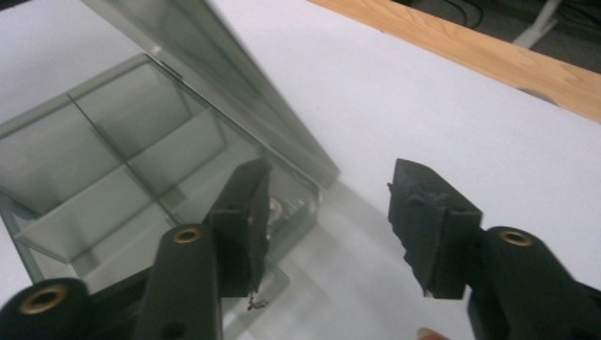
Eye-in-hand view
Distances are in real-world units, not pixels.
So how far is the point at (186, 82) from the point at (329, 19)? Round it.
0.19 metres.

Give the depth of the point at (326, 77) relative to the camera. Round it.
0.28 metres.

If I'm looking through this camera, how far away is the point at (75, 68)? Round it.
0.31 metres.

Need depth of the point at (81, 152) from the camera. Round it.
0.21 metres.

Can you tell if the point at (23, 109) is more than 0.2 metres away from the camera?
Yes.

